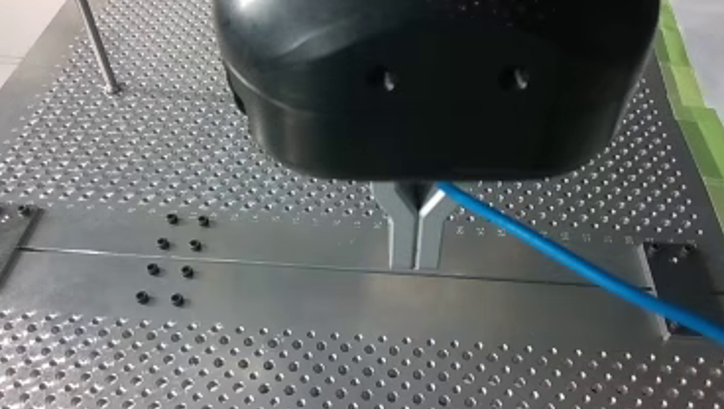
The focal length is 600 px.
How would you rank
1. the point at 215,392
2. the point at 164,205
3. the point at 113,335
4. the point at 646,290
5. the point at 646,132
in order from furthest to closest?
the point at 646,132 → the point at 164,205 → the point at 646,290 → the point at 113,335 → the point at 215,392

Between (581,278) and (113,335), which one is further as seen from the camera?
(581,278)

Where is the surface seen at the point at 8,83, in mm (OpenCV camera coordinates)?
(-417, -142, 719)

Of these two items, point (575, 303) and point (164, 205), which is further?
point (164, 205)

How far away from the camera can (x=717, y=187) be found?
615mm

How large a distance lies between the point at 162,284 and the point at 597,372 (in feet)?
1.226

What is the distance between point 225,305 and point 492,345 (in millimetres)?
229

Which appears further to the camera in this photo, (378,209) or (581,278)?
(378,209)

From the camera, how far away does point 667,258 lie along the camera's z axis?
547 millimetres

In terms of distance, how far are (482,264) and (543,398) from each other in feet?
0.436

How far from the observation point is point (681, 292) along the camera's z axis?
0.524 metres

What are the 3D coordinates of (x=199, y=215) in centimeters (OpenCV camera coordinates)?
(-15.7, 1.1, 58.3)

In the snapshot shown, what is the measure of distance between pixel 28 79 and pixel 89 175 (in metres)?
0.200

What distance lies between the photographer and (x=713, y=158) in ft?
2.117

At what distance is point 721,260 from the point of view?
0.552 m

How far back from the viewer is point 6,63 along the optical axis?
1858 mm

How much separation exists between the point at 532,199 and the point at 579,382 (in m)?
0.198

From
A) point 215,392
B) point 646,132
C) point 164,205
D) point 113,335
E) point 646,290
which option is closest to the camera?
point 215,392

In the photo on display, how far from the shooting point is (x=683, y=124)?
0.682 meters

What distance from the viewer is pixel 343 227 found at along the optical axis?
1.887 feet

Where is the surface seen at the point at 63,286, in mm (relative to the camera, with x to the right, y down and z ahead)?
(-260, 71, 526)

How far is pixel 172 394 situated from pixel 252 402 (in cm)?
6.3

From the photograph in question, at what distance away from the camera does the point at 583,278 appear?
0.537m
